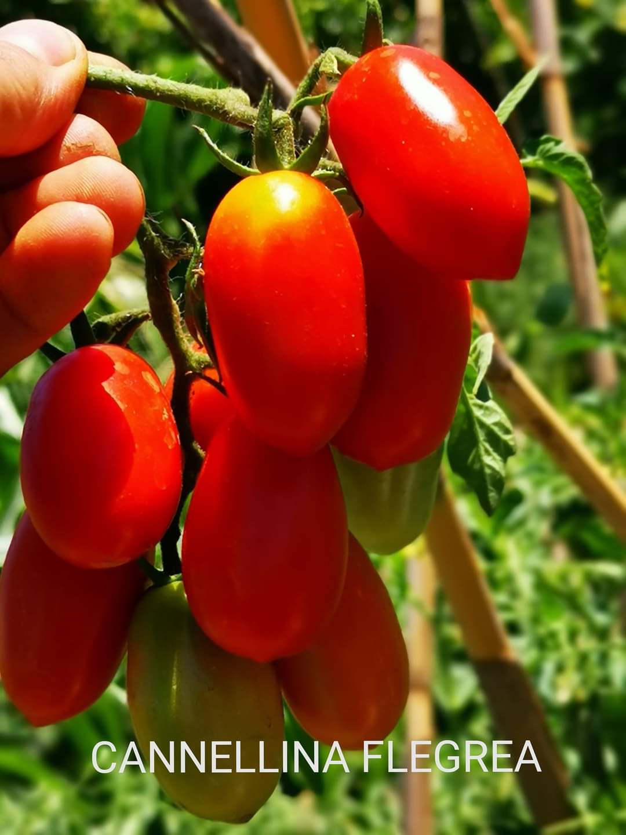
From the viewpoint of this photo, the elongated plum tomato @ (286, 309) is 32.2 cm away.
From the lens, the tomato plant leaf @ (481, 430) is about 38.5 cm away.
The real-world distance between the tomato stem @ (183, 362) and the tomato plant leaf @ (481, 430) is approximately 7.4 cm.
The vector from the elongated plum tomato @ (286, 309) to pixel (58, 218) has a length of 5.4 cm.
The z-distance from the camera to pixel (58, 218) is 33.6 cm.
Comparing the tomato stem @ (183, 362) and pixel (287, 28), the more distant object is pixel (287, 28).
The camera depth at pixel (314, 329) is 32.2 cm.
Along the camera's viewing axis, the green sepal @ (265, 134) is 33.3 cm out.
